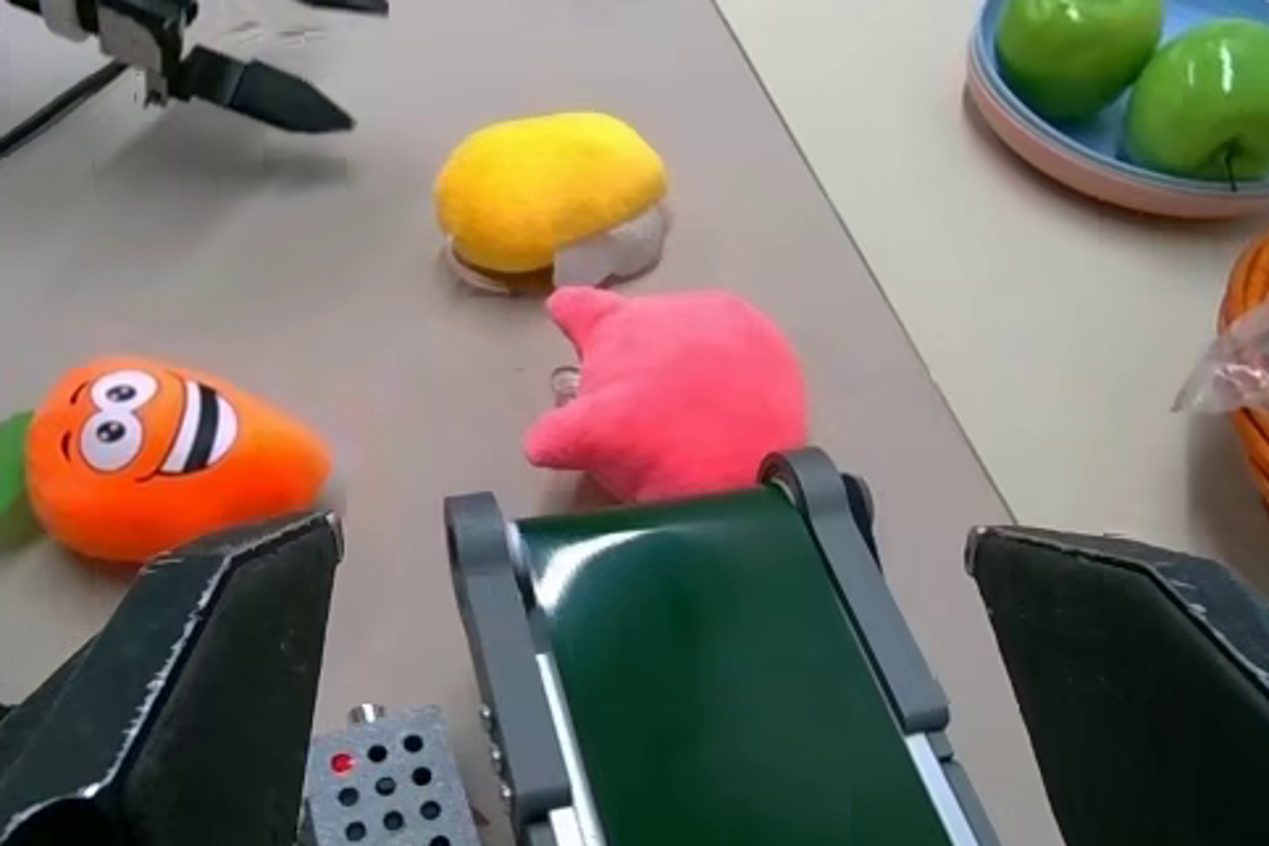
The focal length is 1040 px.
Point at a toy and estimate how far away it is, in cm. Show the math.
Pixel: (689, 395)
Endpoints: (575, 392), (801, 401)
Size in pixels = √((801 − 575)² + (401 − 392)²) = 226 px
Physical size ≈ 7.9 cm
Distance = focal length × physical size ÷ size in pixels = 1040 × 7.9 ÷ 226 = 36.4 cm
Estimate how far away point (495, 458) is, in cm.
36.8
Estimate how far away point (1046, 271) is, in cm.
47.2
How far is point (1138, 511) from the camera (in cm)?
38.5
